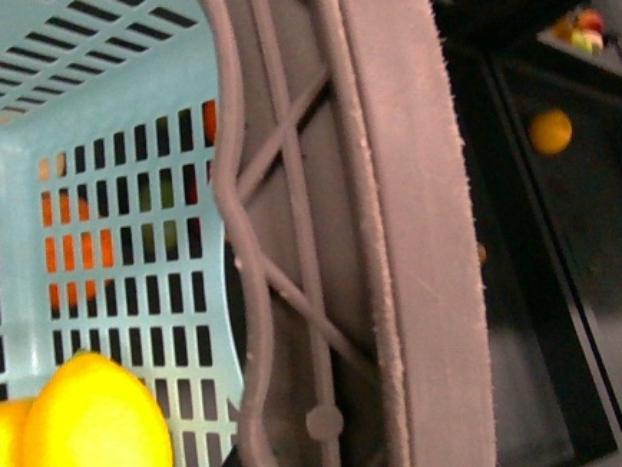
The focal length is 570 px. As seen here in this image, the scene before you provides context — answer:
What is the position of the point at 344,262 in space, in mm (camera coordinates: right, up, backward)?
(4, -4, -70)

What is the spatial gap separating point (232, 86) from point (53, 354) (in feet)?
0.945

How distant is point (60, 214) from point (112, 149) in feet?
0.250

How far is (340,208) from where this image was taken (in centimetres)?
7.0

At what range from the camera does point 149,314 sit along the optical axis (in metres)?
0.293

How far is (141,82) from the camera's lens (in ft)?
0.924

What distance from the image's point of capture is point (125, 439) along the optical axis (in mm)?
240

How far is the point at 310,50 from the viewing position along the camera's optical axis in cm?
7.1

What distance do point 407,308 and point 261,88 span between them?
0.033 metres

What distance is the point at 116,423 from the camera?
24.2cm

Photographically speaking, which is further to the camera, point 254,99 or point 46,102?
point 46,102

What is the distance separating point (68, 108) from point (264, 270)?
27.8 centimetres

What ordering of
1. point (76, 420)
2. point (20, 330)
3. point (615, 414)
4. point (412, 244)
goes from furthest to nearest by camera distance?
point (615, 414) > point (20, 330) > point (76, 420) > point (412, 244)

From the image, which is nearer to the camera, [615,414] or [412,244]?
[412,244]

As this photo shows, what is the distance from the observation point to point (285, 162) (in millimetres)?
71

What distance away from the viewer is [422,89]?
0.068 metres

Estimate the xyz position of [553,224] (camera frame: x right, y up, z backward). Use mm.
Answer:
(420, 16, -1002)

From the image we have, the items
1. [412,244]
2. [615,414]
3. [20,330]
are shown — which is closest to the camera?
[412,244]

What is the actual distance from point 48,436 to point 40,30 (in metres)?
0.169

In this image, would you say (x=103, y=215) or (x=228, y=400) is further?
(x=103, y=215)

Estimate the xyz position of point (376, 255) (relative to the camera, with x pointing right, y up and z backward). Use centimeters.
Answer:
(0.7, -0.2, -6.4)

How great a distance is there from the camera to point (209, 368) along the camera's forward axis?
0.272 m
